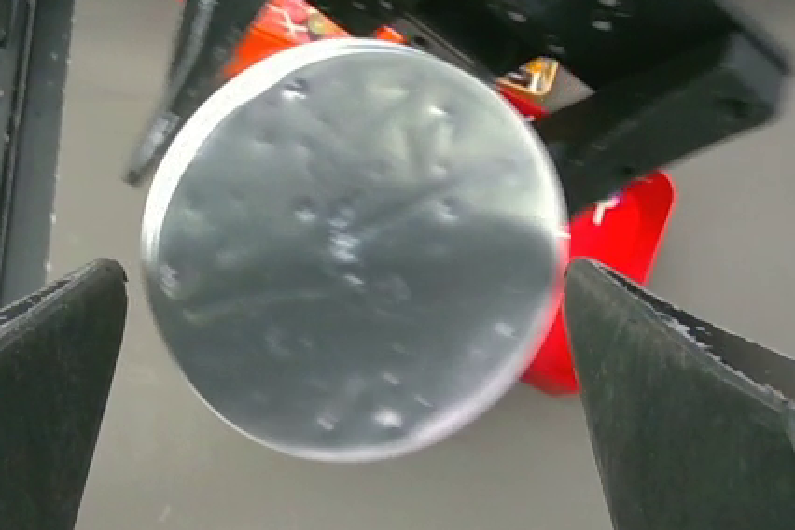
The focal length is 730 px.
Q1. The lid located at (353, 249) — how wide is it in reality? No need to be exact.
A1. 8 cm

